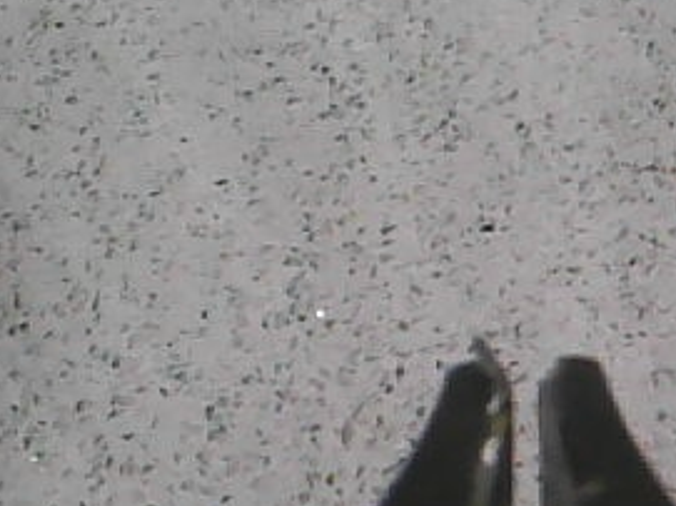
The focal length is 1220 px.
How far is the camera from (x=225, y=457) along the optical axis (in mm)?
231

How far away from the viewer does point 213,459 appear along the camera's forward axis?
23.2 cm

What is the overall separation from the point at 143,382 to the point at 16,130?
0.080 meters

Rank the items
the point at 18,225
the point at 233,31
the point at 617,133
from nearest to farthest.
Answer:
the point at 617,133 < the point at 18,225 < the point at 233,31

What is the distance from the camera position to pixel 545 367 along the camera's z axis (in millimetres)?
225

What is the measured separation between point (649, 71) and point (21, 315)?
140mm

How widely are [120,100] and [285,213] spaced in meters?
0.056

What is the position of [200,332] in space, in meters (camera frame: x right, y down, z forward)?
(-0.026, 0.015, 0.248)

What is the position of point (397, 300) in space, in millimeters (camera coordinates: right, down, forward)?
(12, 9, 241)

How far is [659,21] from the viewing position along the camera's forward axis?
267 mm

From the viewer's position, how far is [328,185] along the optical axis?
26.1 cm

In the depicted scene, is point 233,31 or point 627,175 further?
point 233,31

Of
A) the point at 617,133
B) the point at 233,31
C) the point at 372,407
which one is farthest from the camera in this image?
the point at 233,31

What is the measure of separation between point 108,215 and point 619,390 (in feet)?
0.382

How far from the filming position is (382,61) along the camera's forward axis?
27.9cm

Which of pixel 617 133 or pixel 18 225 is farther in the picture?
pixel 18 225

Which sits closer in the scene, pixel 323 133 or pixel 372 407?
pixel 372 407

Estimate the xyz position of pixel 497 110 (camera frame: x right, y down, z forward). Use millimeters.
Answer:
(34, -31, 262)

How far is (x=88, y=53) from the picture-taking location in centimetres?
30.1

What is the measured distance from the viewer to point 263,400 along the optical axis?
23.6 cm

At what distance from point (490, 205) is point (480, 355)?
0.112ft

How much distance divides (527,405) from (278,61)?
0.195 meters

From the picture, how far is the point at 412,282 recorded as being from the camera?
243 millimetres
